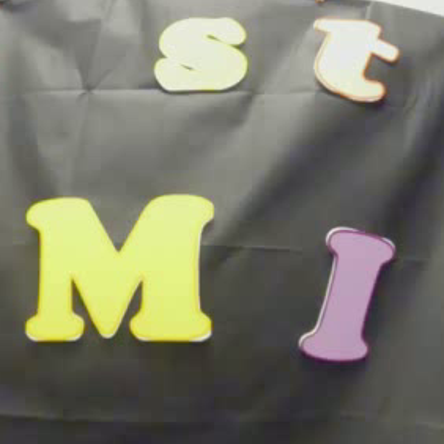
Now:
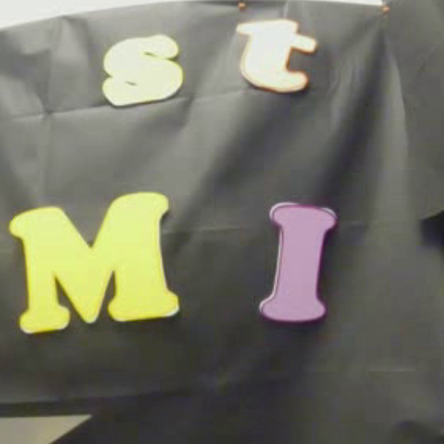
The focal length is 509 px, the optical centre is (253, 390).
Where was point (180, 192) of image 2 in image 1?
[227, 200]
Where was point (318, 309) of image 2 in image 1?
[361, 350]
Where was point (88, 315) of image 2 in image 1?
[106, 329]
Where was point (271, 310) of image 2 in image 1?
[311, 347]
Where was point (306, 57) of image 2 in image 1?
[385, 66]
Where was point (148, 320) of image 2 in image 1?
[174, 342]
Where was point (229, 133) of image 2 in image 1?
[291, 138]
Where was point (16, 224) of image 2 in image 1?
[35, 213]
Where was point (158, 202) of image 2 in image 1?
[202, 209]
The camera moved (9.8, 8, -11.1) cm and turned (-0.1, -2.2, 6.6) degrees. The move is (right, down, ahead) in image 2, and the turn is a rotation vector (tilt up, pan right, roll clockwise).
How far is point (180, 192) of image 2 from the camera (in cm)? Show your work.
Match in image 1: (227, 200)
Lens distortion: too large to triangulate
Depth by eye ≈ 101.9 cm
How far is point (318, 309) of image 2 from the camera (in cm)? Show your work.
Match in image 1: (361, 350)
Lens distortion: too large to triangulate
Depth by eye ≈ 108.0 cm
